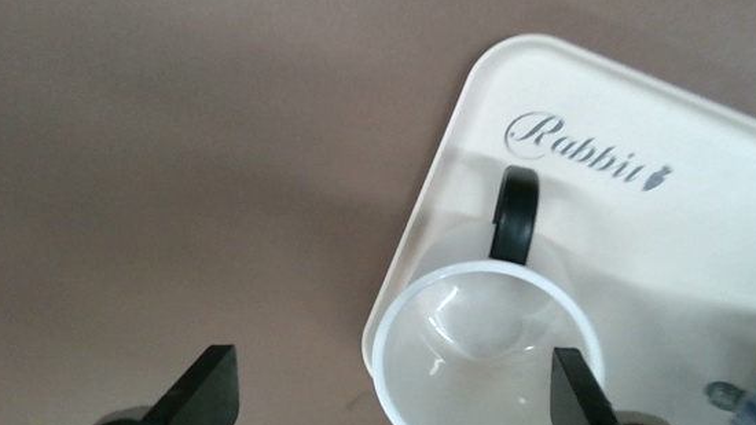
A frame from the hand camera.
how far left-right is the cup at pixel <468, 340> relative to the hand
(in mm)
Best guess: 33 mm right.
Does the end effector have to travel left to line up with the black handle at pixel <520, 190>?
no
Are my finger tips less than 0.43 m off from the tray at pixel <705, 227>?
yes
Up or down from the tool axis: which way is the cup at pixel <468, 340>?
In the gripper's frame, pointing straight at the cup at pixel <468, 340> requires the gripper to move down.
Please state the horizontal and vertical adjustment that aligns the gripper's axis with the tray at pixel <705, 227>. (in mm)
To center the tray at pixel <705, 227> on the tool axis, the gripper moves 155 mm right and 25 mm up.
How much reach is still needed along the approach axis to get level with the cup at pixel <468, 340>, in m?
0.138 m forward.
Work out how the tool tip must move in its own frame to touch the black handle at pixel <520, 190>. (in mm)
You'd move 49 mm right, 50 mm up and 63 mm forward.
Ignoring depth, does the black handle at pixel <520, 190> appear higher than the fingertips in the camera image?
Yes.
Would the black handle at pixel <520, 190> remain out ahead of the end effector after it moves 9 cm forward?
no
